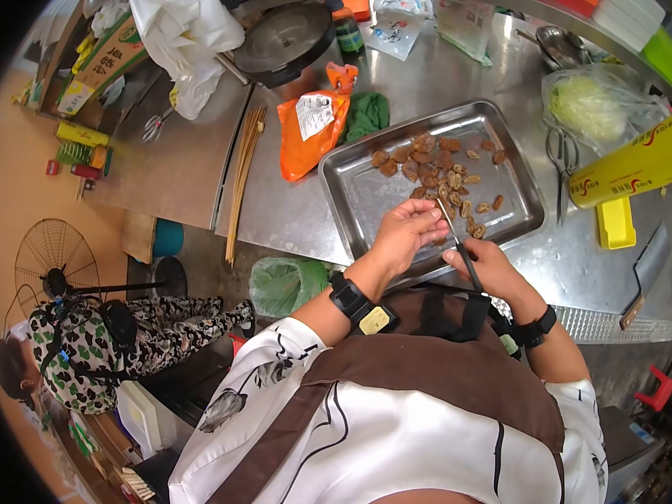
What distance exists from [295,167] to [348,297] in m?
0.326

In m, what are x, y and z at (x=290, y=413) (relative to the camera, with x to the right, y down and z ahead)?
(-0.037, 0.122, 0.167)

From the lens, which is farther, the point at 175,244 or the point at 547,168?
the point at 175,244

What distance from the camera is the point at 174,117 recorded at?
70.8cm

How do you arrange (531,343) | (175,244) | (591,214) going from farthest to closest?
1. (175,244)
2. (591,214)
3. (531,343)

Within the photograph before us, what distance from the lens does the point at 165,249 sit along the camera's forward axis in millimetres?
1644

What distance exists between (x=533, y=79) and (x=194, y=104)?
953 mm

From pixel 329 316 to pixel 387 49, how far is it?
2.020 feet

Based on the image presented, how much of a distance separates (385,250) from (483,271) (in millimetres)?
134

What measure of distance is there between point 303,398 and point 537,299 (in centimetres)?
31.1

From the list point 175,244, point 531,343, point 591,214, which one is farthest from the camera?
point 175,244

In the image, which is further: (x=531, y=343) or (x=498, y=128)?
(x=498, y=128)

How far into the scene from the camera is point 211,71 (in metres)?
0.567

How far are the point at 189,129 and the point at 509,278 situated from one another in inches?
36.07

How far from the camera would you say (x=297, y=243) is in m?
0.549

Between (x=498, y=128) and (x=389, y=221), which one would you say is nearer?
(x=389, y=221)

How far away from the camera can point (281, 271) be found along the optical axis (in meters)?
1.324

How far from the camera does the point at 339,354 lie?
21.9 centimetres

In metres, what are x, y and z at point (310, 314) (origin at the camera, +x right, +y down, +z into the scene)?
(-0.034, 0.082, 0.332)

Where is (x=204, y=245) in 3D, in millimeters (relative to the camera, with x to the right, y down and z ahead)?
(-889, -35, 1590)

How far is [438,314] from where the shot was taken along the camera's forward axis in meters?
0.309

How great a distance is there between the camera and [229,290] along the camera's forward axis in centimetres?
154.4

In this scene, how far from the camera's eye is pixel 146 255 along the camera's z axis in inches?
50.97
